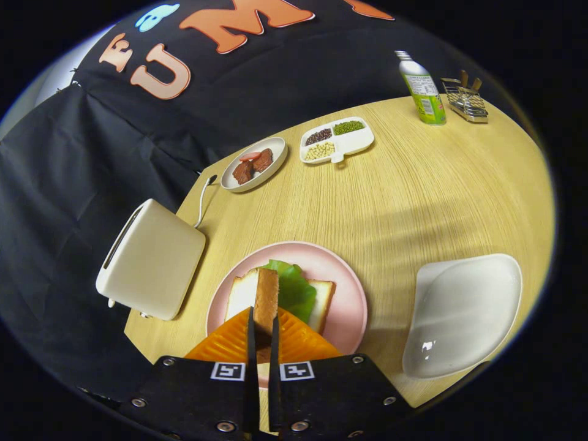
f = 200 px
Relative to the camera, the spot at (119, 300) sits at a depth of 21 centimeters.
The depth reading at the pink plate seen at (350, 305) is 18 centimeters.
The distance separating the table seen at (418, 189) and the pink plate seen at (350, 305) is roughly 19 centimeters.
